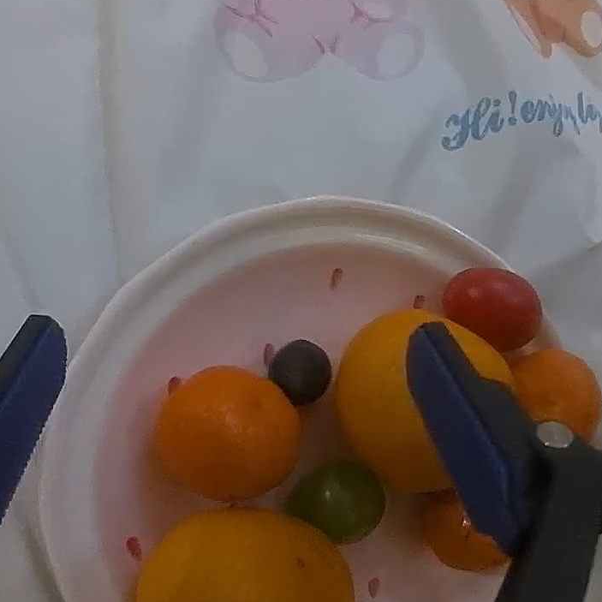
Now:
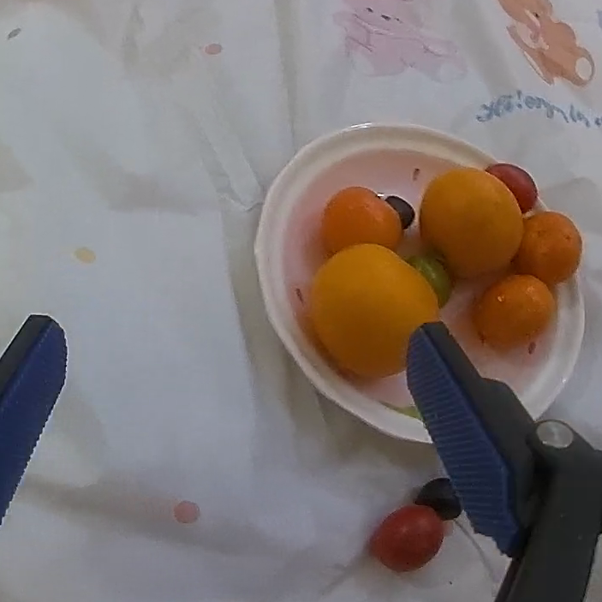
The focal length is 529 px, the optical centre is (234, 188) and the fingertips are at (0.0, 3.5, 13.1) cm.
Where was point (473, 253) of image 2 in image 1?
[411, 472]
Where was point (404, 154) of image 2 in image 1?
[312, 252]
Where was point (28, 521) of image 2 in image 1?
out of view
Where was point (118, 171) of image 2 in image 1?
out of view
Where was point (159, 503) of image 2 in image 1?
out of view
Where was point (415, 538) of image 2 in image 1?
out of view
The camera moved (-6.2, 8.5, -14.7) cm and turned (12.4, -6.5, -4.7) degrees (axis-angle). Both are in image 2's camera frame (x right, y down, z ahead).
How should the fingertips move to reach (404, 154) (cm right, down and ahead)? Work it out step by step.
In image 1: (312, 252)
Lens distortion: small
Corrected for the turn = (312, 252) rotated by (-12.4, 6.5, 4.7) degrees = (370, 386)
Disparity in y = 386 − 154 = 232 px
Pixels from centre = 386 − 188 = 198 px
Depth = (focal length × move down − pixels from centre × move ahead) / disparity = (529 × 8.5 − 198 × (-14.7)) / 232 = (4496.5 − (-2910.6)) / 232 = 7407.1 / 232 = 31.9 cm
Right of the camera ≈ 10.7 cm
Down from the camera ≈ -2.1 cm
Offset = (right, down, depth) − fingertips = (10.7, -2.1, 31.9) − (0.0, 3.5, 13.1) = (10.7, -5.6, 18.8) cm
Between the fingers? no
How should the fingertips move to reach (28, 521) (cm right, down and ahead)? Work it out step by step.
In image 1: out of view, so can't triangulate
Estimated depth ≈ 17.2 cm
Right of the camera ≈ -8.4 cm
Down from the camera ≈ 13.6 cm
Offset = (right, down, depth) − fingertips = (-8.4, 13.6, 17.2) − (0.0, 3.5, 13.1) = (-8.4, 10.1, 4.1) cm
Between the fingers? no
